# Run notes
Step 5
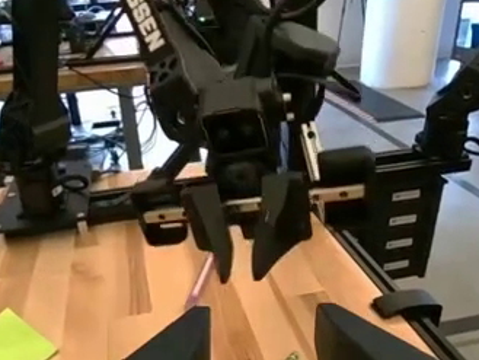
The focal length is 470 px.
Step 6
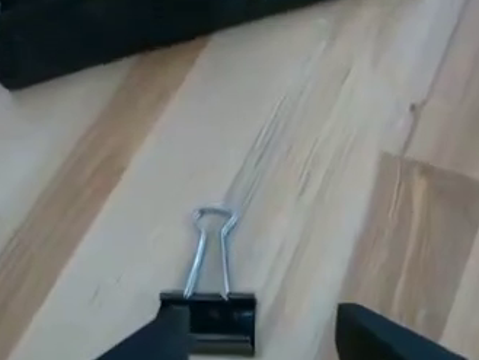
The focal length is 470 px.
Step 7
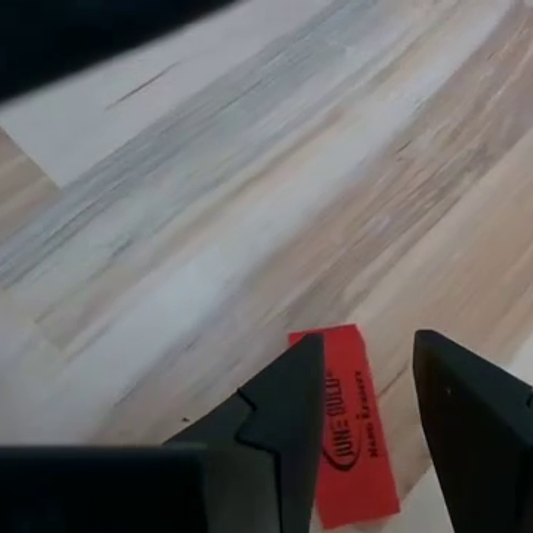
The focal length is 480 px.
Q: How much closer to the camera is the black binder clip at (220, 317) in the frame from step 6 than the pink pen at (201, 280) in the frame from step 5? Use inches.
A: 14.0
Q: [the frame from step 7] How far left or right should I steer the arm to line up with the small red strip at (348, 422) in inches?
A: left: 0.2
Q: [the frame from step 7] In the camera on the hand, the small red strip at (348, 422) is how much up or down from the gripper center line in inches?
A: down: 1.0
